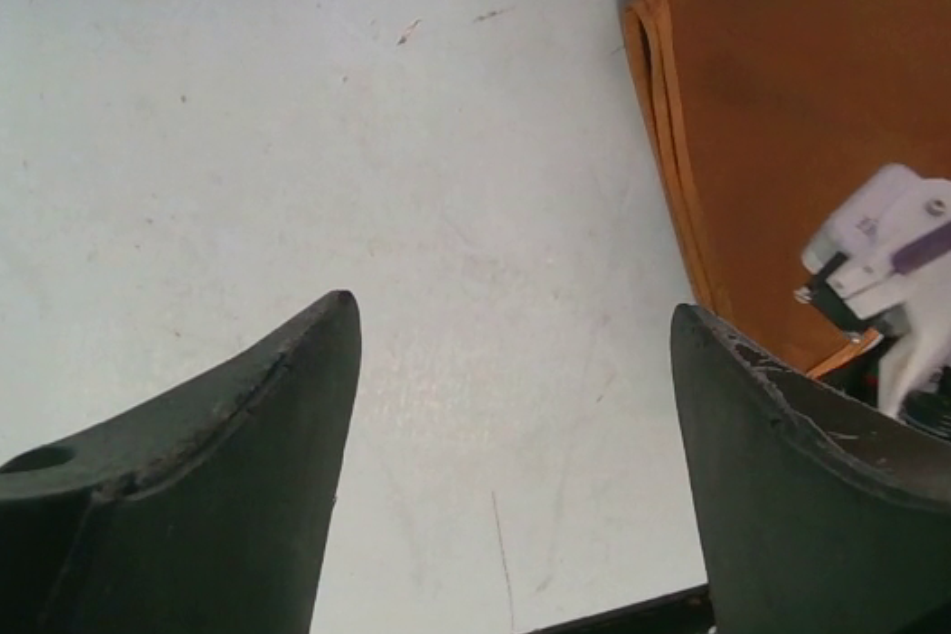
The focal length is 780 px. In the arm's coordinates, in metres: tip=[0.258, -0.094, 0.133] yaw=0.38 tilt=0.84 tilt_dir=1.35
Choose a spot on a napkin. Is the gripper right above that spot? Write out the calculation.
Napkin: pixel (834, 62)
Where the gripper would land: (311, 211)
Offset right in the picture ≈ 0.253 m
Offset up in the picture ≈ 0.045 m
Picture right, in the arm's axes = (cos(yaw), sin(yaw)) = (cos(0.38), sin(0.38)) = (0.929, 0.371)
Picture up, in the arm's axes = (-sin(yaw), cos(yaw)) = (-0.371, 0.929)
Move = offset right × picture right + offset up × picture up = 0.253 × (0.929, 0.371) + 0.045 × (-0.371, 0.929) = (0.218, 0.136) m
Goal = tip + move = (0.258, -0.094) + (0.218, 0.136) = (0.476, 0.042) m
Length of the move = √(0.218² + 0.136²) = 0.257 m
Lined up (within 0.02 m)? 0.257 ≥ 0.02, so no
